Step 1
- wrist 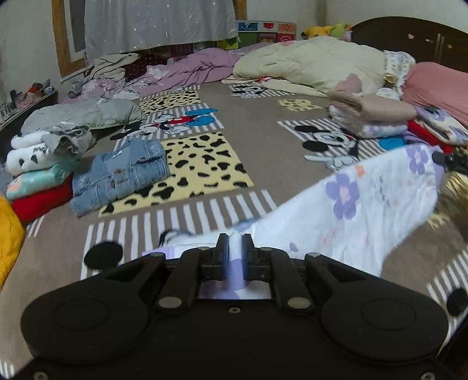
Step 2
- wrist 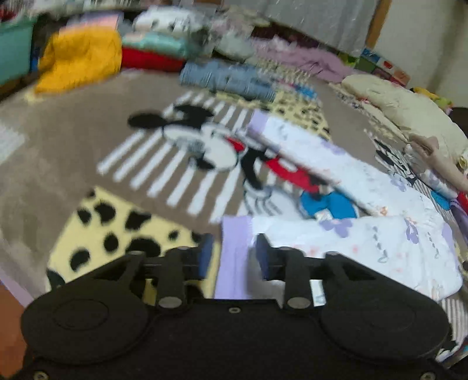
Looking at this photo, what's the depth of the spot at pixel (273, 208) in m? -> 0.236 m.
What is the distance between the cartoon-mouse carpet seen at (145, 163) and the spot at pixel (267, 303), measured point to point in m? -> 0.212 m.
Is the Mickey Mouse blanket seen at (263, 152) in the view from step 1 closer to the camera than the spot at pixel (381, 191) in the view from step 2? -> Nope.
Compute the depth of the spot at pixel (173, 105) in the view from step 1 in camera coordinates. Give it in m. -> 0.843 m.
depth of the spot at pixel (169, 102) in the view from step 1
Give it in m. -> 0.883 m.
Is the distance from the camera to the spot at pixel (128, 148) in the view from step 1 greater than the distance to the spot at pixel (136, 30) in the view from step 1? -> Nope.
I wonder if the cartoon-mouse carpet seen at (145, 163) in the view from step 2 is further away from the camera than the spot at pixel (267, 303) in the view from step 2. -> Yep.
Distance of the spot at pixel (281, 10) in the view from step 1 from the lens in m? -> 1.319 m.
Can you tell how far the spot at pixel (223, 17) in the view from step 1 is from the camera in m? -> 1.222 m.
